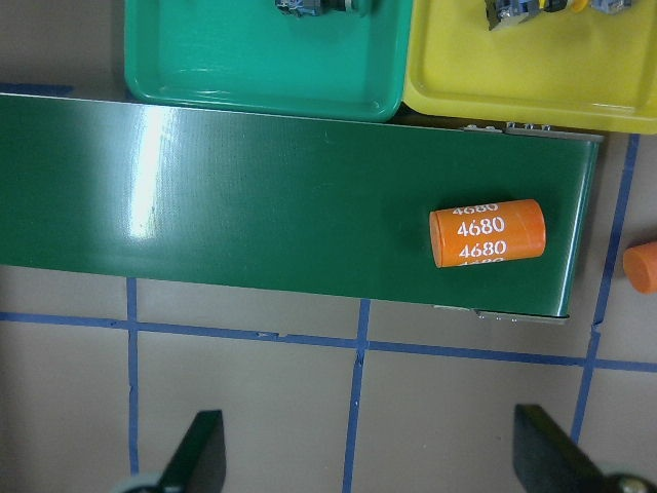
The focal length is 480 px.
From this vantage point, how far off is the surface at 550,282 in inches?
16.3

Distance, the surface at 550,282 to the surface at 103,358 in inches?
18.3

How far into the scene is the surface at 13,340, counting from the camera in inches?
20.7

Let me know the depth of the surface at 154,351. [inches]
20.5

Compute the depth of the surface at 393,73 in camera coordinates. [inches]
16.5

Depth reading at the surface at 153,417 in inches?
21.2

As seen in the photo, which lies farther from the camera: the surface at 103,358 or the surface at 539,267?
surface at 103,358

